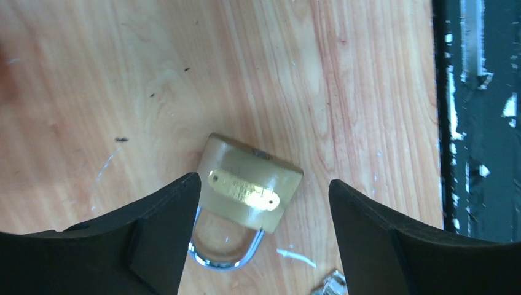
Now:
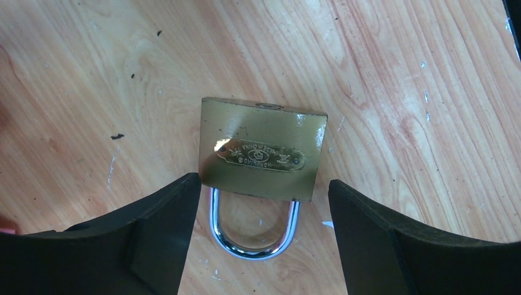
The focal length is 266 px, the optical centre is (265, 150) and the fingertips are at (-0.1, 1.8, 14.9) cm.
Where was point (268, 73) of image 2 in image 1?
[267, 127]
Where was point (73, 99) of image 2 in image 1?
[89, 97]
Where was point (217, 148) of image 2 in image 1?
[211, 175]
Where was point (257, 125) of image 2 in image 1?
[248, 167]
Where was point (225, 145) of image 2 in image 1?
[218, 175]
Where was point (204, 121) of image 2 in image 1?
[207, 152]
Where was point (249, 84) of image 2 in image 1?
[249, 131]
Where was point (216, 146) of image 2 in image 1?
[211, 174]
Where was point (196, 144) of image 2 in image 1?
[192, 165]
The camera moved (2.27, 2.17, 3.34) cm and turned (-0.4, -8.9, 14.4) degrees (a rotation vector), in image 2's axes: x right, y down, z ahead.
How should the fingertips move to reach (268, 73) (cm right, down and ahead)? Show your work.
In image 1: (267, 127)
Lens distortion: small
Without the rotation = (267, 127) rotated by (0.4, 8.9, -14.4) degrees = (302, 120)
Shift in y = 120 - 73 = 47 px
Pixels from centre = 120 - 150 = -30 px
Depth = (focal length × move down - pixels from centre × move ahead) / shift = (266 × 2.17 - (-30) × 3.34) / 47 = (577.22 - (-100.2)) / 47 = 677.42 / 47 = 14.4 cm
Right of the camera = (x - centre x) × depth / focal length = (268 - 265) × 14.4 / 266 = 0.2 cm
Down from the camera = (y - centre y) × depth / focal length = (73 - 150) × 14.4 / 266 = -4.2 cm
From the fingertips = (right, down, depth) - fingertips = (0.2, -4.2, 14.4) - (-0.1, 1.8, 14.9) = (0.3, -6.0, -0.5) cm
Between the fingers? no
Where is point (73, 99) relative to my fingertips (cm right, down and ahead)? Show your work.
In image 1: (89, 97)
Lens distortion: small
Without the rotation = (89, 97) rotated by (0.4, 8.9, -14.4) degrees = (136, 136)
Shift in x = 136 - 73 = 63 px
Pixels from centre = 136 - 265 = -129 px
Depth = (focal length × move right - pixels from centre × move ahead) / shift = (266 × 2.27 - (-129) × 3.34) / 63 = (603.82 - (-430.86)) / 63 = 1034.68 / 63 = 16.4 cm
Right of the camera ≈ -12.0 cm
Down from the camera ≈ -3.2 cm
From the fingertips = (right, down, depth) - fingertips = (-12.0, -3.2, 16.4) - (-0.1, 1.8, 14.9) = (-11.9, -5.0, 1.5) cm
Between the fingers? no
